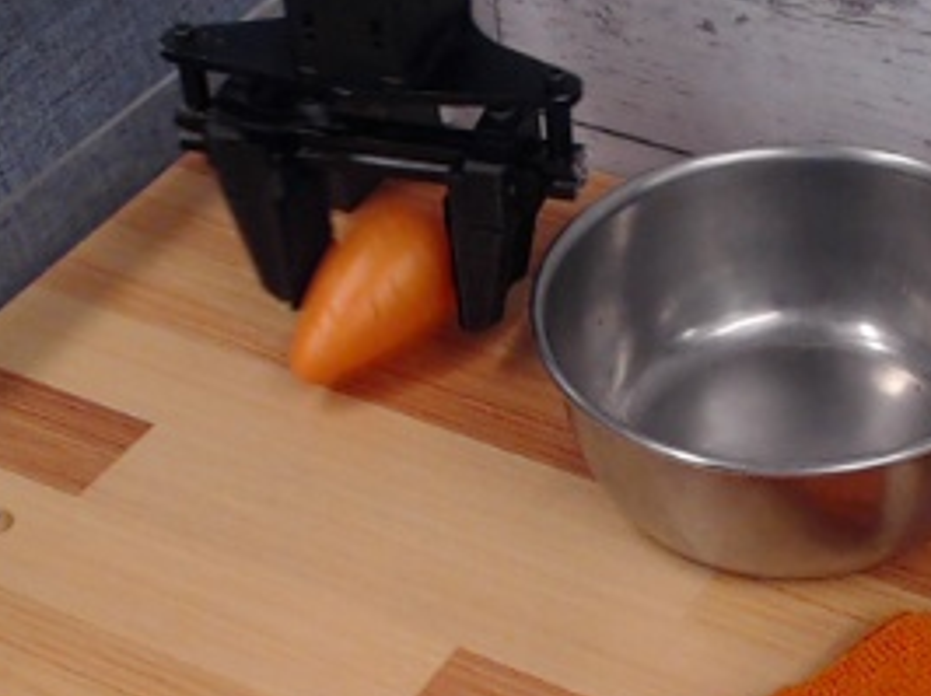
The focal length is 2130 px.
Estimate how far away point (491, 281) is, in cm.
51.5
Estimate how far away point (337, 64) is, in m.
0.486
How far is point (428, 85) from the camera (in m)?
0.490
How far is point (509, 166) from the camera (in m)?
0.492
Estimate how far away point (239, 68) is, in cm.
49.7
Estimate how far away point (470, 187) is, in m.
0.496
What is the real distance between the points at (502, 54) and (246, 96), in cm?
6.2
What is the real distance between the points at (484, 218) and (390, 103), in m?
0.034
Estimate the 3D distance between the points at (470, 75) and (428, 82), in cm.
1.0
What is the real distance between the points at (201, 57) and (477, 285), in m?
0.083
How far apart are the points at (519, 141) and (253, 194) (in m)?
0.069
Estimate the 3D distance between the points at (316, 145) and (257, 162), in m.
0.015
